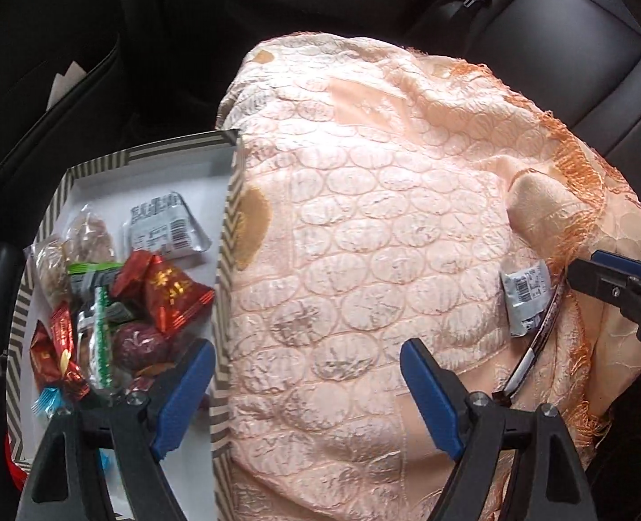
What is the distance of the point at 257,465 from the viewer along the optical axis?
0.415ft

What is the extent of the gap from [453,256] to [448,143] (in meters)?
0.230

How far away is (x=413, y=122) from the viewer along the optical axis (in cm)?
36.2

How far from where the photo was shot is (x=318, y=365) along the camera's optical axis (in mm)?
159

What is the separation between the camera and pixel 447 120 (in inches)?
12.61

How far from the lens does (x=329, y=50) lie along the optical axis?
16.06 inches

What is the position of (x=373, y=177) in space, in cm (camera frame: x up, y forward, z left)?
(7.4, 23.3, -4.8)

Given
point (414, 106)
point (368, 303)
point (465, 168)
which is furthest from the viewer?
point (414, 106)

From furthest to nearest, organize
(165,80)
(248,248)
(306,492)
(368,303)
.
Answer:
1. (165,80)
2. (248,248)
3. (368,303)
4. (306,492)

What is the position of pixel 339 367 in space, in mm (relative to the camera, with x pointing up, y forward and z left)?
(-65, 158, -12)

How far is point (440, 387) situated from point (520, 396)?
0.154m

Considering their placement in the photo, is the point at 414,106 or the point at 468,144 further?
the point at 414,106

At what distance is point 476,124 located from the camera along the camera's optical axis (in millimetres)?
289

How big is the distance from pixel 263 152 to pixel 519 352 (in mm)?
288

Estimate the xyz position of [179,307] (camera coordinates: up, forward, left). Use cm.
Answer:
(-3.0, 15.8, 9.0)

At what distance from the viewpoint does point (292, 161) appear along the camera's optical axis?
23.2 cm

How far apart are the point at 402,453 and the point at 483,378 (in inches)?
3.14

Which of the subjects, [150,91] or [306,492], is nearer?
[306,492]

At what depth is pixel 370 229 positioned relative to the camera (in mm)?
203

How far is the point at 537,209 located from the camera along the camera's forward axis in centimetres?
20.7

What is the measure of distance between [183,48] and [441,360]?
2.523ft

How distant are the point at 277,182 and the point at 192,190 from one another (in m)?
0.081
